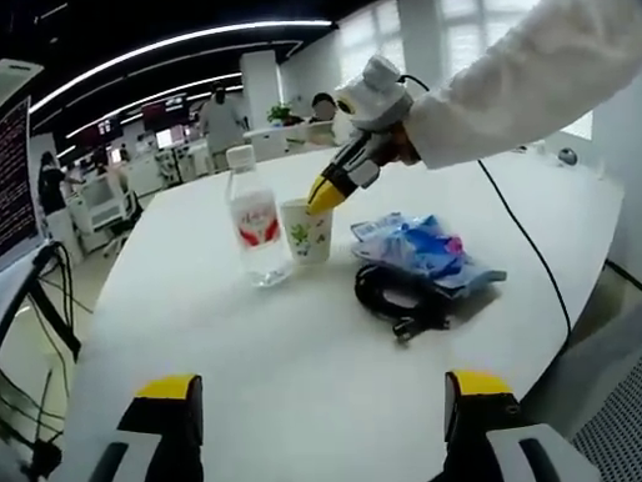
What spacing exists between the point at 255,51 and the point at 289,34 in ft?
3.87

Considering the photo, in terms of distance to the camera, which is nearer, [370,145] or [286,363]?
[286,363]

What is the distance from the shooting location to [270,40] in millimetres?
4570

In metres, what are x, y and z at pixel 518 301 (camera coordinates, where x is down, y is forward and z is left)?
(0.070, 0.255, -0.247)

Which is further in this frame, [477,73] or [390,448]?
[477,73]

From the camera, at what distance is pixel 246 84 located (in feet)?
17.77

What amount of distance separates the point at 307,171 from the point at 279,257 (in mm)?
592

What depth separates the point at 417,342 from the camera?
23.5cm

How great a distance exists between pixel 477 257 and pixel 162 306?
18.47 inches

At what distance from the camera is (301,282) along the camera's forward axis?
1.129 feet

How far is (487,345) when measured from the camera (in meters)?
0.21

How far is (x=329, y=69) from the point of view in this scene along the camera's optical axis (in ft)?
15.30

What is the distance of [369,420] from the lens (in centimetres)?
17.3

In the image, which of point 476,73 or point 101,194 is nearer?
point 476,73

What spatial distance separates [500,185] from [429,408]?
0.69 metres

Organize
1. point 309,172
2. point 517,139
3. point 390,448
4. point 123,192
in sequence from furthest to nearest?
point 123,192, point 309,172, point 517,139, point 390,448

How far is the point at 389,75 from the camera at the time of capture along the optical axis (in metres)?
0.24

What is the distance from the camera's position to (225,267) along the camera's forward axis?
398 millimetres

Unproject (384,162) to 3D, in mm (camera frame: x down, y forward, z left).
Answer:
(-94, 301, -75)

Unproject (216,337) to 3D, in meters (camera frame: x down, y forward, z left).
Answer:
(0.108, 0.270, 0.120)

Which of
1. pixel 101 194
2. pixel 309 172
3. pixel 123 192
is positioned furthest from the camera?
pixel 123 192

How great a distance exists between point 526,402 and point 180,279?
48.2 cm

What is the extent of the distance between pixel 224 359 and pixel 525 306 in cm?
35.6
